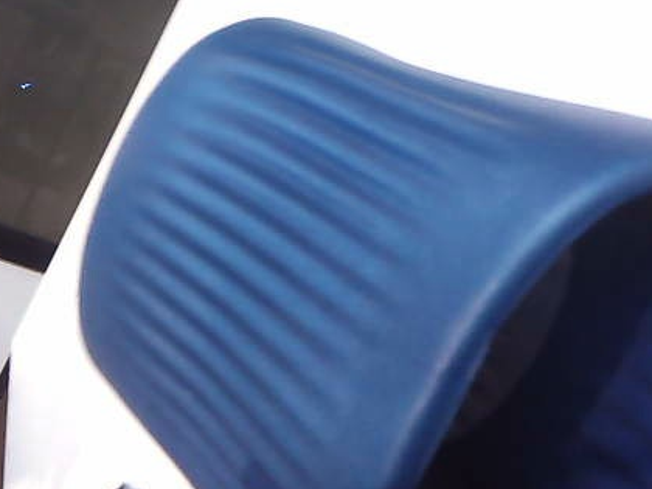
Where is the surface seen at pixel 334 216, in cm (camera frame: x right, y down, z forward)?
(0.1, -0.5, 11.5)

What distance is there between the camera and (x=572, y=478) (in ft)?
0.521

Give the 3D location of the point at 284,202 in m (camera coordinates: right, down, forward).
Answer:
(-0.007, -0.007, 0.120)

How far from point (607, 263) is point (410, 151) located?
74 mm

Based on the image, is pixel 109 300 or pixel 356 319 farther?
pixel 109 300

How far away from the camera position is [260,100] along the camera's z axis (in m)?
0.130

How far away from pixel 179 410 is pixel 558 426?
9.1cm

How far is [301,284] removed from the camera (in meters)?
0.113

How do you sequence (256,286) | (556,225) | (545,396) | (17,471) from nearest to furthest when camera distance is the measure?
(556,225)
(256,286)
(545,396)
(17,471)

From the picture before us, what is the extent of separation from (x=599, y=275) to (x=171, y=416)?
10.2 cm

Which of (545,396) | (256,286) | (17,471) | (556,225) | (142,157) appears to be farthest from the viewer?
(17,471)

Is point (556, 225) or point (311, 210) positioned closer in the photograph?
point (556, 225)

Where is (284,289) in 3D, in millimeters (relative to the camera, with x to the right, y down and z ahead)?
(-7, 7, 114)

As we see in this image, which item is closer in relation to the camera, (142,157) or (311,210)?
(311,210)

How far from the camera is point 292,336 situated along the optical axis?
11.1 cm

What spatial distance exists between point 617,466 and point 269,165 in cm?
10.0

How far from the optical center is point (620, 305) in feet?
0.532

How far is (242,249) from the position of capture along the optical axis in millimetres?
120

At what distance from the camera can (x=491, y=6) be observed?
0.682 feet

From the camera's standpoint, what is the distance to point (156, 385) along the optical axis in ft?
0.419

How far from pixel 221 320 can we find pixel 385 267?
0.031m

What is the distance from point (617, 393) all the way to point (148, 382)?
0.102m

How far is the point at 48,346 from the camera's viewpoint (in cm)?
50.4
